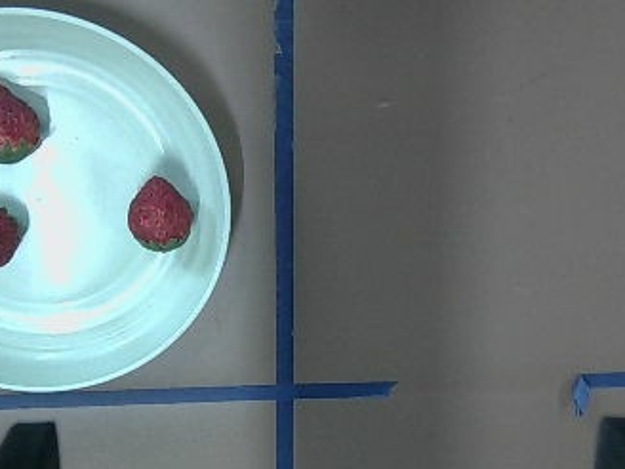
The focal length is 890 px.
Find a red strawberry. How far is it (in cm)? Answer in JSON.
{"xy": [159, 214], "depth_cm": 43.1}
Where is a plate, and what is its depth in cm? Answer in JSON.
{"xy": [82, 305], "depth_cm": 47.2}
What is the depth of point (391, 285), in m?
0.483
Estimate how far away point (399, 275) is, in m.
0.482
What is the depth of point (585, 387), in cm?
50.8
